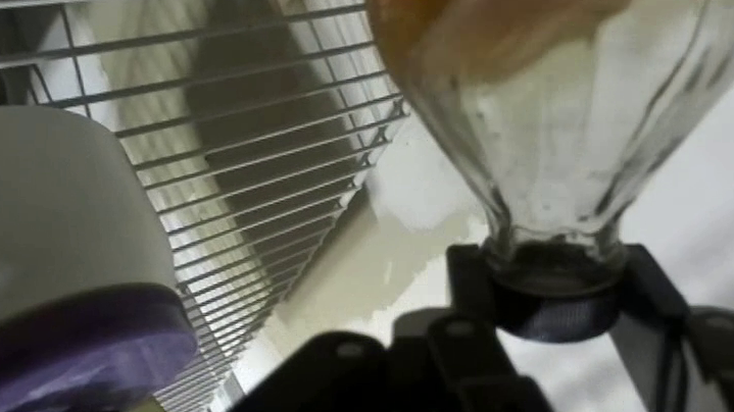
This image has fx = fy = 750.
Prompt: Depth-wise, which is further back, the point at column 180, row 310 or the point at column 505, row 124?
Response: point at column 180, row 310

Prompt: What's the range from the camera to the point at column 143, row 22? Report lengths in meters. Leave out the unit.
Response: 0.78

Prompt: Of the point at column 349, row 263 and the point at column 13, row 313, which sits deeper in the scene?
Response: point at column 349, row 263

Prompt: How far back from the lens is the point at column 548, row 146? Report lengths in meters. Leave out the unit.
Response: 0.13

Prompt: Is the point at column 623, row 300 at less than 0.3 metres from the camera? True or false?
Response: true

